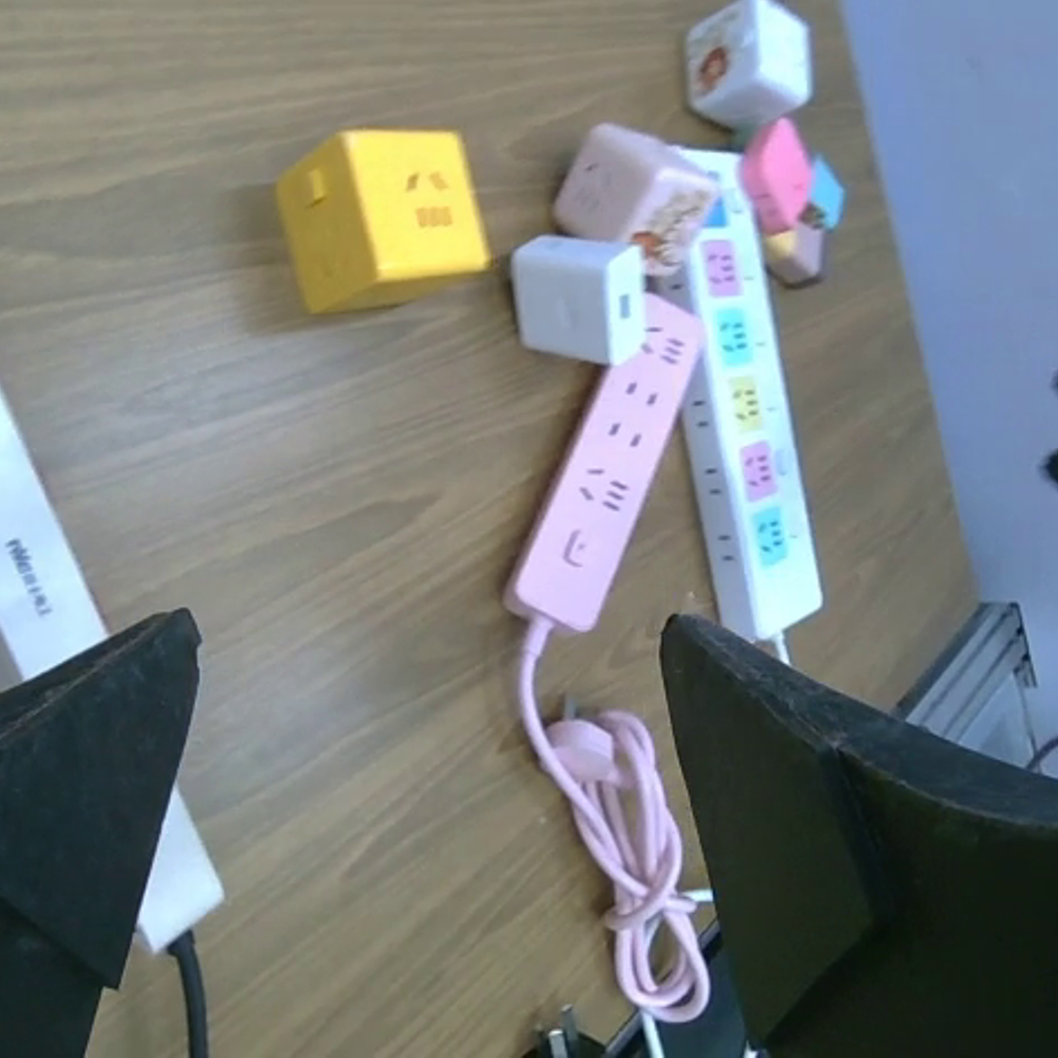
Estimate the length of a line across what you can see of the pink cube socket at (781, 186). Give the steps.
Real size ~ 6.3 cm
Opposite edges: (758, 130), (797, 223)
Apparent size = sqrt((797 - 758)**2 + (223 - 130)**2) = 101 px
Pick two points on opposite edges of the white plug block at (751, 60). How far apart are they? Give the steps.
Real size ~ 7.7 cm
Opposite edges: (687, 65), (810, 57)
Apparent size = sqrt((810 - 687)**2 + (65 - 57)**2) = 123 px
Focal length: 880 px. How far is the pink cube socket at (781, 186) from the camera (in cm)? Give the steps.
Distance from the camera = focal length * real size / apparent size = 880 * 6.3 / 101 = 54.9 cm
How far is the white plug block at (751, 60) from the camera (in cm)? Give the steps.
Distance from the camera = focal length * real size / apparent size = 880 * 7.7 / 123 = 55.1 cm
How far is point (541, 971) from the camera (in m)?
0.443
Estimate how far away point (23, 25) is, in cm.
31.1
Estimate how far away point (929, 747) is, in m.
0.089
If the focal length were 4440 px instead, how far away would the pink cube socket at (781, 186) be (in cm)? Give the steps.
Distance from the camera = focal length * real size / apparent size = 4440 * 6.3 / 101 = 277.0 cm
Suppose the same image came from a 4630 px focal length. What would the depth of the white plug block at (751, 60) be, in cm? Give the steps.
Distance from the camera = focal length * real size / apparent size = 4630 * 7.7 / 123 = 289.8 cm
